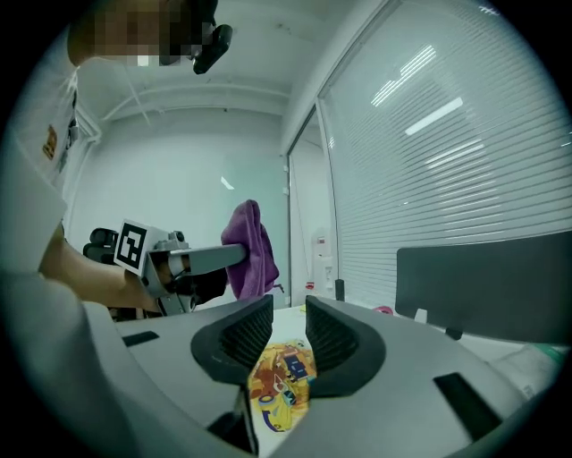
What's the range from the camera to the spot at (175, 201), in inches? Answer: Depth: 55.5 in.
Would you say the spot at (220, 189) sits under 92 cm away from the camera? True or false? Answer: False.
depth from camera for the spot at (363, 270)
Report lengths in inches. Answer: Looks like 23.5 in.
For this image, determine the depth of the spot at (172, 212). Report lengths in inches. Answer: Roughly 54.7 in.
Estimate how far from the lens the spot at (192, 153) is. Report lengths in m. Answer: 1.517 m, roughly.
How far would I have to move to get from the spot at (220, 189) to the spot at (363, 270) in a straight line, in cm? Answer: 173.3 cm
